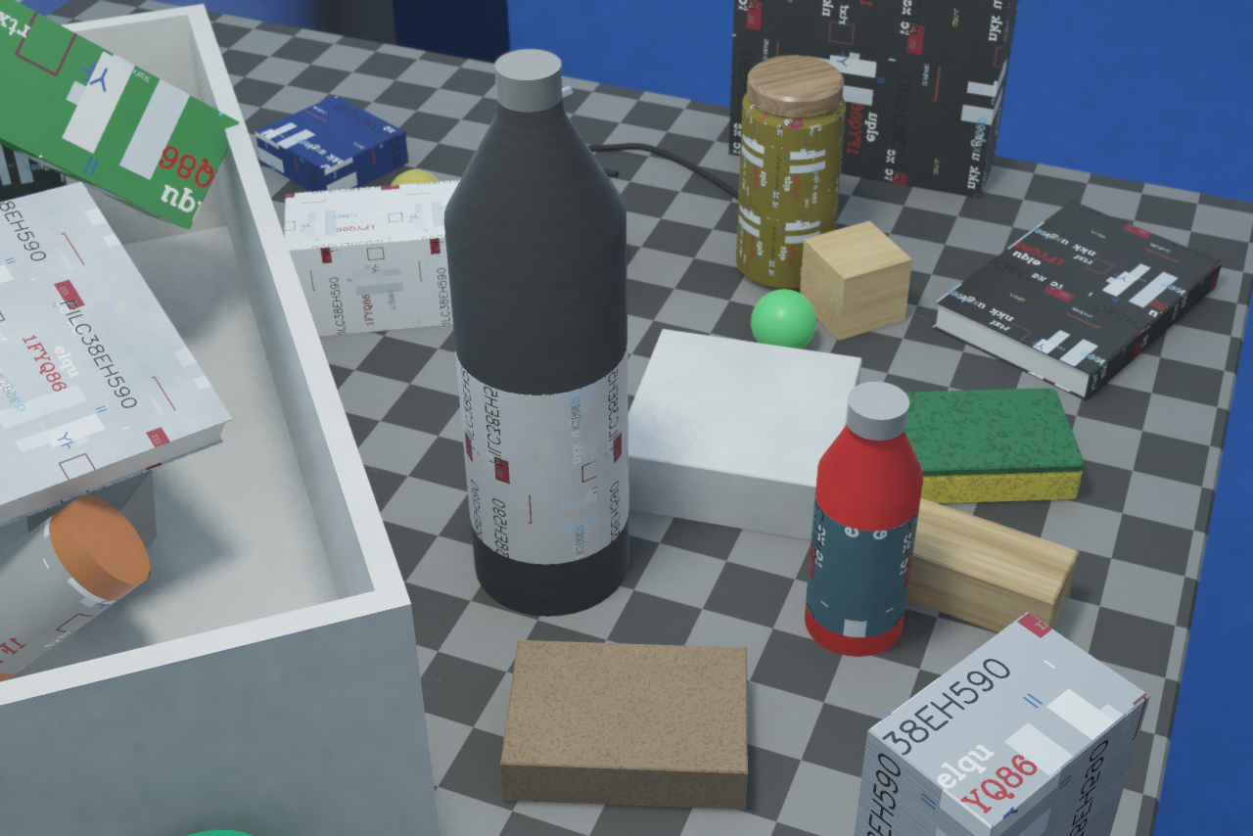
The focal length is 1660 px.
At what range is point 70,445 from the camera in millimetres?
817

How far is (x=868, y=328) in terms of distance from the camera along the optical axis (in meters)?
1.113

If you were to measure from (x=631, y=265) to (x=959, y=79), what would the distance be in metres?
0.272

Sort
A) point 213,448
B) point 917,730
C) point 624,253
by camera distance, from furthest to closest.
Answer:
point 213,448 > point 624,253 > point 917,730

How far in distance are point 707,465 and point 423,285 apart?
265 mm

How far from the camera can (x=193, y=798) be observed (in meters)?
0.711

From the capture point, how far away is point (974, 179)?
48.71 inches

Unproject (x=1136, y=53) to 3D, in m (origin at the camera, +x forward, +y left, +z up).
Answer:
(3.266, -1.004, 0.717)

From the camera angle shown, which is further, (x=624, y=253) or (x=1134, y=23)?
(x=1134, y=23)

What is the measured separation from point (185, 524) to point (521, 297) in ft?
1.002

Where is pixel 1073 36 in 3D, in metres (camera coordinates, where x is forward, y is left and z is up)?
(3.323, -0.894, 0.763)

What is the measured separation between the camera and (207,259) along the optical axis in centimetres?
118.3

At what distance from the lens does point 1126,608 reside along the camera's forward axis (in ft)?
3.003

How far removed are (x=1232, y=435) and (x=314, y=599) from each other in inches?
69.74

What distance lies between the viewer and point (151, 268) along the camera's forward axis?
1.175 metres

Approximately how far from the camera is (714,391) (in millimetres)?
999

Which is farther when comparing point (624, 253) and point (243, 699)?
point (624, 253)

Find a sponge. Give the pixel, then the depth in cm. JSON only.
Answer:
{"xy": [994, 445], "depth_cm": 97.9}
